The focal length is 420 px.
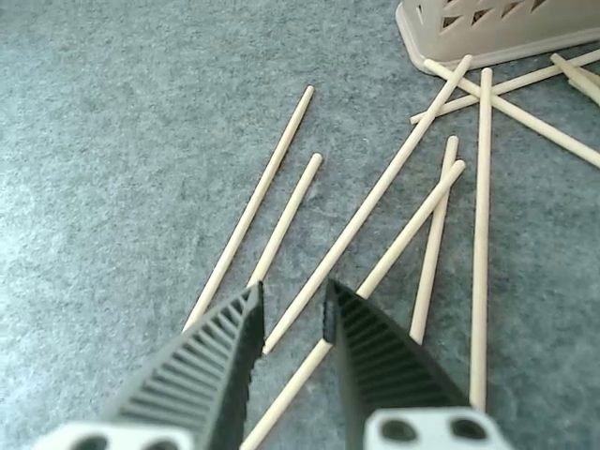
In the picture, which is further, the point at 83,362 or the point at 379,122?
the point at 379,122

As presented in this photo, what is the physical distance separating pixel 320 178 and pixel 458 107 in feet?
0.286

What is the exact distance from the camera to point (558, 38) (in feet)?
0.781

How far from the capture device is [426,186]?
221 millimetres

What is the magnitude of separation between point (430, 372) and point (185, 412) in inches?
2.01

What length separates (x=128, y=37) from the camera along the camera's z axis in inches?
12.48

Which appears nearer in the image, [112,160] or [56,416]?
[56,416]

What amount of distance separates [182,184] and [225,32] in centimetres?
12.6

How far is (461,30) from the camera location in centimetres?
22.4

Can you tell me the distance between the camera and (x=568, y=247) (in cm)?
19.5

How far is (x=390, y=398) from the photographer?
0.276ft

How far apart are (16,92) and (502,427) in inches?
14.45

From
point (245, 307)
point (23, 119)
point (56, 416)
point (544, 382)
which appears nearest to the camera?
point (245, 307)

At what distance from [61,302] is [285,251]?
123 mm

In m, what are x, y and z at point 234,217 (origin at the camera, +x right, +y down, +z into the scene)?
(-0.035, -0.004, 0.231)

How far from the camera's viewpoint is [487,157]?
21.5cm

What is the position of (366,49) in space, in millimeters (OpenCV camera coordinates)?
(43, -113, 272)

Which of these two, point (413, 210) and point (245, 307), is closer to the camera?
point (245, 307)

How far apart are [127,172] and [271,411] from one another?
164 millimetres

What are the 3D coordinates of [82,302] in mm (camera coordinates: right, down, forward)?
(-113, 41, 224)

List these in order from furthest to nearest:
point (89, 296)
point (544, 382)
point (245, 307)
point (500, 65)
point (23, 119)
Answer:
1. point (23, 119)
2. point (500, 65)
3. point (89, 296)
4. point (544, 382)
5. point (245, 307)

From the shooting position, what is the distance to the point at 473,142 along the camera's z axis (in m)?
0.228

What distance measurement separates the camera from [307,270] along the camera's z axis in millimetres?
211
